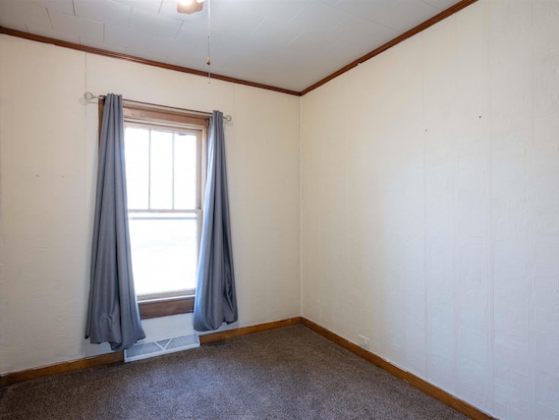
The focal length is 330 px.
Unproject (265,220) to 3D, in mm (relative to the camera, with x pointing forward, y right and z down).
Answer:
(3451, -142, 114)

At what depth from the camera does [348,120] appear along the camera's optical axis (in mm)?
2960

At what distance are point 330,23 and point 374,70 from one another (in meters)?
0.59

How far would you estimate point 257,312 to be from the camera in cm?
340

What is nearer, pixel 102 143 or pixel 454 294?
pixel 454 294

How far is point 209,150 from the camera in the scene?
3.12 meters

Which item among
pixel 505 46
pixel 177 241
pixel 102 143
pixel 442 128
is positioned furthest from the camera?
pixel 177 241

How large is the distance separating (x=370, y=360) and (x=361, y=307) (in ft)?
1.38

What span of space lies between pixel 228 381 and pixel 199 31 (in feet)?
8.43

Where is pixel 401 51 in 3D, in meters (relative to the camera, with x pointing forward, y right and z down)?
(2.43, 0.91, -1.18)

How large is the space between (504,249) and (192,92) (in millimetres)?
2774

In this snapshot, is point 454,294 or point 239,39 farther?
point 239,39

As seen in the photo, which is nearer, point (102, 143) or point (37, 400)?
point (37, 400)

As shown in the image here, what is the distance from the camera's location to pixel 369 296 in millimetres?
2731

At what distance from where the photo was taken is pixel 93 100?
2.69 m

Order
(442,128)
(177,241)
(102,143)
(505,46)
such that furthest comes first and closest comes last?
(177,241) → (102,143) → (442,128) → (505,46)

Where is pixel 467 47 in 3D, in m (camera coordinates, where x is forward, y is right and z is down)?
(1.99, 1.16, -1.00)

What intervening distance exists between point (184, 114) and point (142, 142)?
446 mm

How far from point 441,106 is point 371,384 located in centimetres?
199

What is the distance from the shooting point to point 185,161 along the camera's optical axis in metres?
3.15

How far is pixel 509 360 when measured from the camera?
5.82ft

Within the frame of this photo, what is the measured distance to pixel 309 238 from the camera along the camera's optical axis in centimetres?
350

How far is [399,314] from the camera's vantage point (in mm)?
2453
